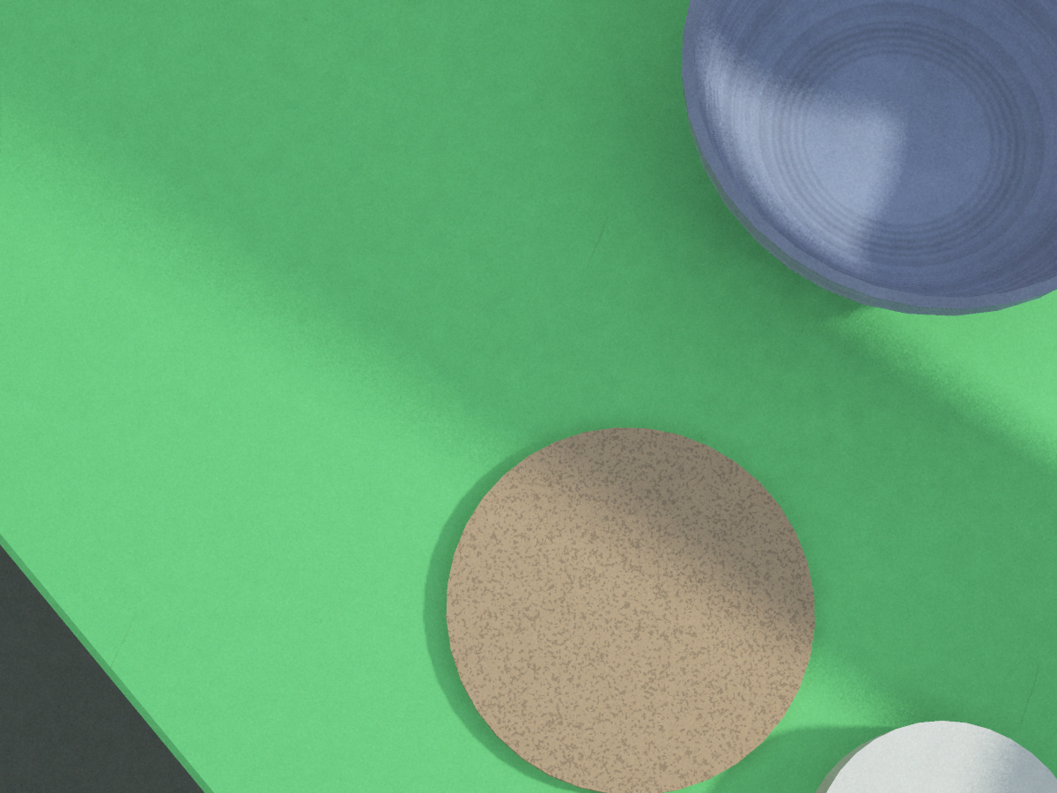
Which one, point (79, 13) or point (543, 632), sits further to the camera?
point (79, 13)

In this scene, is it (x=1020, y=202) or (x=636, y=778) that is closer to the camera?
(x=636, y=778)

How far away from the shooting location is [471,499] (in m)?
0.471

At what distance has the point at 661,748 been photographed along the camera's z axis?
1.475 ft

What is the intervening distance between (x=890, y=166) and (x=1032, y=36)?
5.6 centimetres

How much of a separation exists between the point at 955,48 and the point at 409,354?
184 millimetres

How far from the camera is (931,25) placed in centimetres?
50.7

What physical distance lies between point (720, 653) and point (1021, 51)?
0.644 feet

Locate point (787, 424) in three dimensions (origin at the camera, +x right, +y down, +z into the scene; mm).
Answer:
(72, 8, 478)

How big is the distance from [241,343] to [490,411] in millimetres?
72

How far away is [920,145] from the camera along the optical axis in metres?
0.498

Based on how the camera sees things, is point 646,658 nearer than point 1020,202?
Yes

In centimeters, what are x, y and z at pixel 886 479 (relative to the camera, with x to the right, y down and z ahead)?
(9.9, 2.3, 47.5)

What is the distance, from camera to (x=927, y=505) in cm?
47.3

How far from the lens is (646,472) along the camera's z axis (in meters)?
0.470

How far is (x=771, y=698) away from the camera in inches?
17.86

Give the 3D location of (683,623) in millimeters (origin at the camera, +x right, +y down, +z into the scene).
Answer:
(41, 60, 459)

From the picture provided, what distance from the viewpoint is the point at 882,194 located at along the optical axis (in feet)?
1.619

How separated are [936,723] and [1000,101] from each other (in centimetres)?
18.3

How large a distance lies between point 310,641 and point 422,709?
3.5 cm

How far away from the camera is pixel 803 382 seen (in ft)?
1.580
